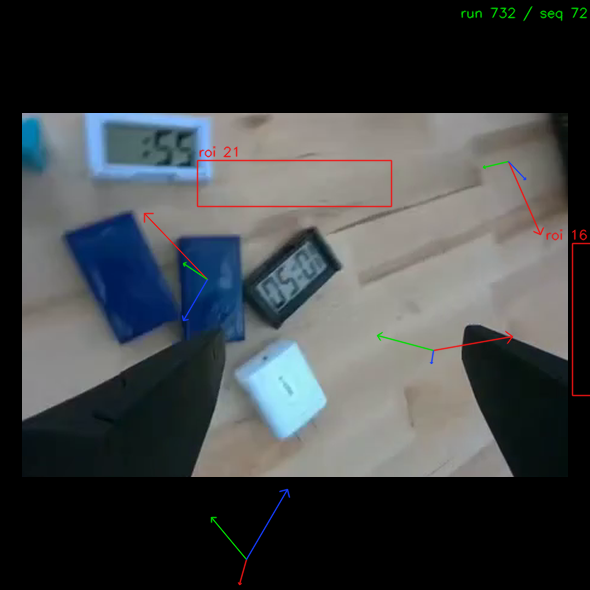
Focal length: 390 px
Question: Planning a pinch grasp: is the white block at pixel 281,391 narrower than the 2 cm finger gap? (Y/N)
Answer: N

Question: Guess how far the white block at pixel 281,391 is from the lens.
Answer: 21.9 cm

